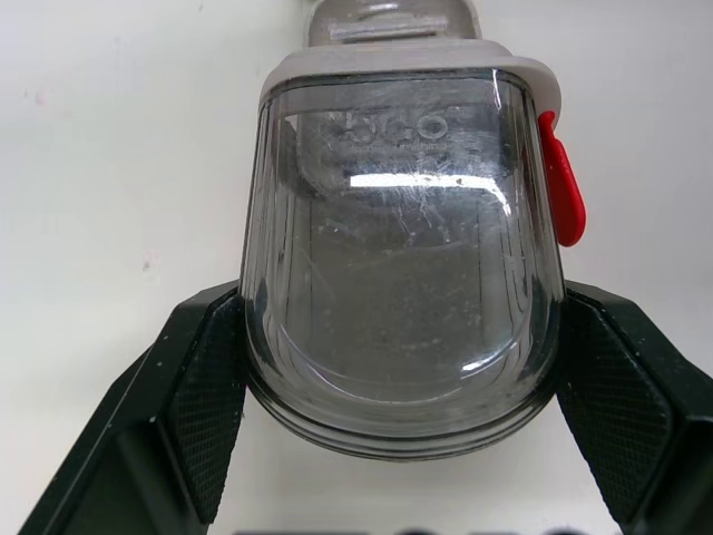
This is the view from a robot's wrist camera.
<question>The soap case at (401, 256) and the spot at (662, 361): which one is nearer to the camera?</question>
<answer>the spot at (662, 361)</answer>
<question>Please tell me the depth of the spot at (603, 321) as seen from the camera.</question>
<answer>roughly 7.1 centimeters</answer>
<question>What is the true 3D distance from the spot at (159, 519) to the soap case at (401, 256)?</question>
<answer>roughly 5.6 centimeters</answer>
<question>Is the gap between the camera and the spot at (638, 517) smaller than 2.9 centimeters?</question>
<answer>no</answer>
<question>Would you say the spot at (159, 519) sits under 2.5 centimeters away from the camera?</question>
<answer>no</answer>
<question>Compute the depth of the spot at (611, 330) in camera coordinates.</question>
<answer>roughly 6.9 centimeters</answer>
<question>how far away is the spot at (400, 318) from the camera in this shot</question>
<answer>roughly 7.9 centimeters</answer>
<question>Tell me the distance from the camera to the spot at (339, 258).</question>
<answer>roughly 8.2 centimeters</answer>
